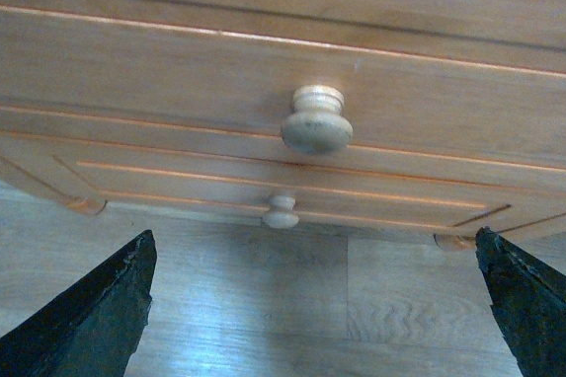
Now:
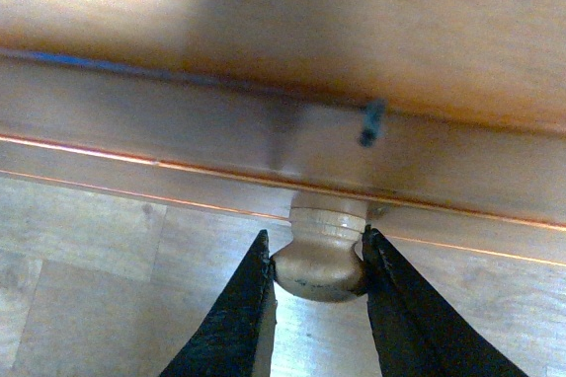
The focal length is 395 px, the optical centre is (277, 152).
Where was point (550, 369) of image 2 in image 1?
out of view
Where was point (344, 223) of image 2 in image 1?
moved
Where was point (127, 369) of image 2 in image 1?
out of view
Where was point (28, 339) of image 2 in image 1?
out of view
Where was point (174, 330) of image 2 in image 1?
out of view
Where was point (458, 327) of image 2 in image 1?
on the gripper
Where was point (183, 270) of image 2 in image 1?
out of view
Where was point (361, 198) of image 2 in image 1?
moved
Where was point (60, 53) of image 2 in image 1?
out of view
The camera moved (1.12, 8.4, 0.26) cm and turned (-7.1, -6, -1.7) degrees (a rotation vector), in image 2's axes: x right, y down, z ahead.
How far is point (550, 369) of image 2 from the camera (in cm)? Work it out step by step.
Match in image 1: out of view, so can't triangulate
Depth ~ 38.0 cm
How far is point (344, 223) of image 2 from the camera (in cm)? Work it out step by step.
Match in image 1: it moved, so can't triangulate
Depth ~ 8.7 cm
